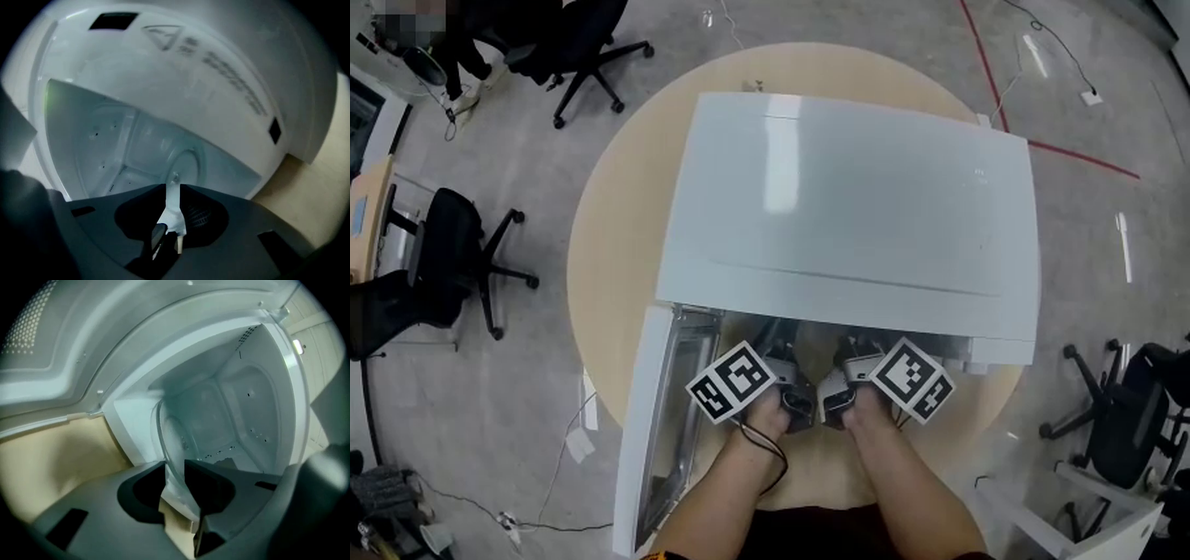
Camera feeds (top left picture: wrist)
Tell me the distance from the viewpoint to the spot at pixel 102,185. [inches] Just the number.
6.5

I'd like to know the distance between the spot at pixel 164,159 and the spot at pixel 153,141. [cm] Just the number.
7.7

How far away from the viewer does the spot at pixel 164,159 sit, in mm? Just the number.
294

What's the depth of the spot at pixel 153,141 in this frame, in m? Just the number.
0.268

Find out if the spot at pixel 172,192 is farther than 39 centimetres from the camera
no

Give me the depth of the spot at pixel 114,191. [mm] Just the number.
209

